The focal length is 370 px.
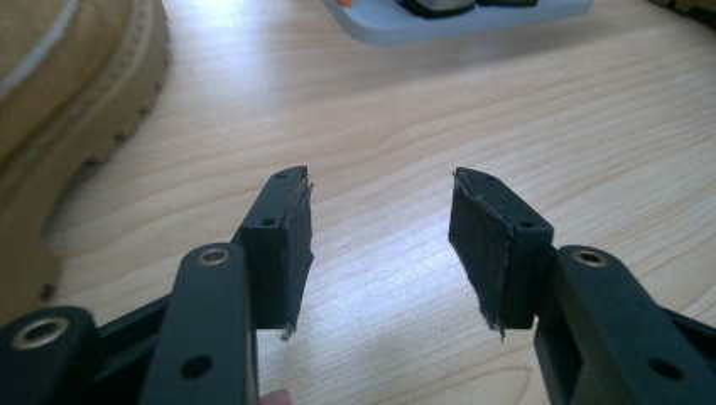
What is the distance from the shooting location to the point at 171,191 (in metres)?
0.16

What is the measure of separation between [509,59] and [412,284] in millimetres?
192

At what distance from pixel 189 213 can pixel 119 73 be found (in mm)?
69

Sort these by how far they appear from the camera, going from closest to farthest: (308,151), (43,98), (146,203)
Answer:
(43,98), (146,203), (308,151)

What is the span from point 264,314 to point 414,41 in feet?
0.76

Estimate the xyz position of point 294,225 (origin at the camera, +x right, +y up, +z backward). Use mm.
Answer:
(-15, -5, -85)

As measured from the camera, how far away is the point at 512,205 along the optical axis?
8.6cm

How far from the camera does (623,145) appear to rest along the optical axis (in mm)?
222

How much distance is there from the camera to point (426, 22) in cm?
25.1

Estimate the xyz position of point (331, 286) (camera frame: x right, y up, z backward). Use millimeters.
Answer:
(-10, -33, -147)

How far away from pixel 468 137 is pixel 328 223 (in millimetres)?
99

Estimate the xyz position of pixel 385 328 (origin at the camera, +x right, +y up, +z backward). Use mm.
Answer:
(11, -48, -140)

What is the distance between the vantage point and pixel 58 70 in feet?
0.42

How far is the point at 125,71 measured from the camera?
0.531ft

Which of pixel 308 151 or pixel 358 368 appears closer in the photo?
pixel 358 368

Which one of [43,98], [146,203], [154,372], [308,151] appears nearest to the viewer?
[154,372]

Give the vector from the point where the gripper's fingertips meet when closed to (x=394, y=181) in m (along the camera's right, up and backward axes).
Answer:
(0.013, 0.006, -0.074)

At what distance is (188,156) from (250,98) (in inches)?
1.96

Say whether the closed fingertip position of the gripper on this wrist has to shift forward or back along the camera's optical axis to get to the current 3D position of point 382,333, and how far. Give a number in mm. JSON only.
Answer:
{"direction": "forward", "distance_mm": 31}

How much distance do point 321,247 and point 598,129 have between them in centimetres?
19.2

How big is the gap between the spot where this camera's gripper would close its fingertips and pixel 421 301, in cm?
6.4

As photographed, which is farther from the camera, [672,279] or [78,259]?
[672,279]

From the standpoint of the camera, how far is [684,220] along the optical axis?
19.3 centimetres

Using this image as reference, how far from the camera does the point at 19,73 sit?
116mm

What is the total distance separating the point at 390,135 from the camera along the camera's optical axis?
0.20 metres

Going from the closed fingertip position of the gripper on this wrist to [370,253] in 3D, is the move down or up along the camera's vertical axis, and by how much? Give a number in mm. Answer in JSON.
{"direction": "down", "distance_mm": 27}

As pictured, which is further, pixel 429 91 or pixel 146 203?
pixel 429 91
